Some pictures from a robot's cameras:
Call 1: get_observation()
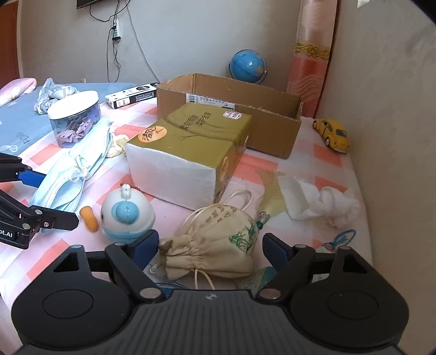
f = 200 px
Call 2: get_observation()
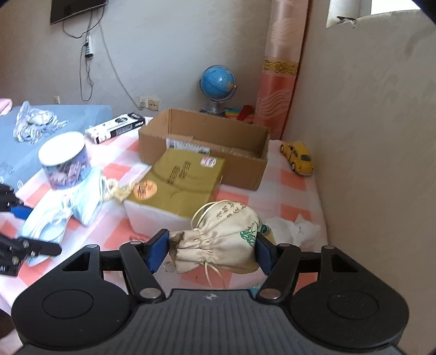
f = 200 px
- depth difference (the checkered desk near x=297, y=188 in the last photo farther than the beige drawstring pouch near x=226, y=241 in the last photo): 24.3 centimetres
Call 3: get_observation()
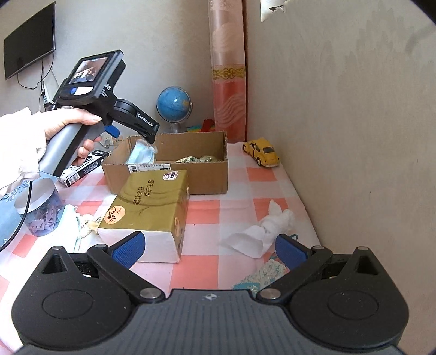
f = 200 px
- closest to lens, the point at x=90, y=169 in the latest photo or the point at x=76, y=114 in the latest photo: the point at x=76, y=114 in the latest photo
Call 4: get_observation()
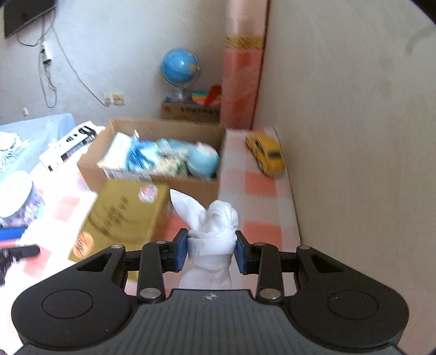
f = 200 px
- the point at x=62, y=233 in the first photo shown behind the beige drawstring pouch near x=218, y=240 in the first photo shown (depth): 2.1 centimetres
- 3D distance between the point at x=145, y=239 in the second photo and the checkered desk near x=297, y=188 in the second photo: 28.4 centimetres
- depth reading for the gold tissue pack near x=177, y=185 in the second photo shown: 24.6 centimetres
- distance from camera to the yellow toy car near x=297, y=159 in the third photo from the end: 40.3 centimetres
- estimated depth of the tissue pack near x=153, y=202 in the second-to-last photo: 24.5 centimetres
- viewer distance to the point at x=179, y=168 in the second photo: 27.3 centimetres
